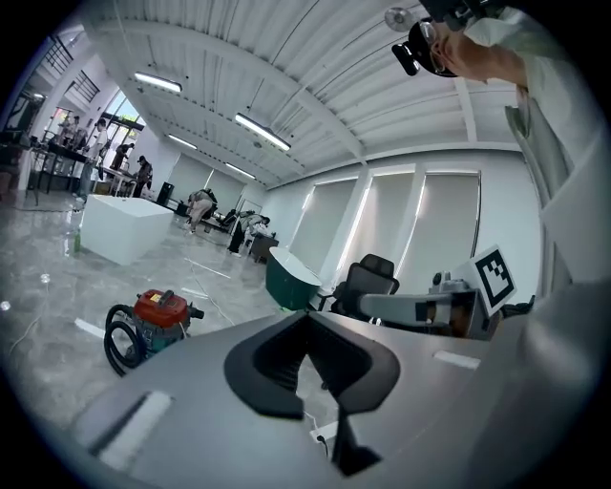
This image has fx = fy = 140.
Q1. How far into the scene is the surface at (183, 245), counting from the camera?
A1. About 234 cm.

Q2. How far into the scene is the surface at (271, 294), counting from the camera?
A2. About 219 cm.

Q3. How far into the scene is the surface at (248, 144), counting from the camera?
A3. About 339 cm.

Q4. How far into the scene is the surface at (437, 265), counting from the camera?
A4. About 126 cm.

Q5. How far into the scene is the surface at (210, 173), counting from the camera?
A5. About 425 cm.

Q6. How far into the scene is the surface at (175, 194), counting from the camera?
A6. About 390 cm.

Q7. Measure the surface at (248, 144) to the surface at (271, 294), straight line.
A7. About 386 cm.

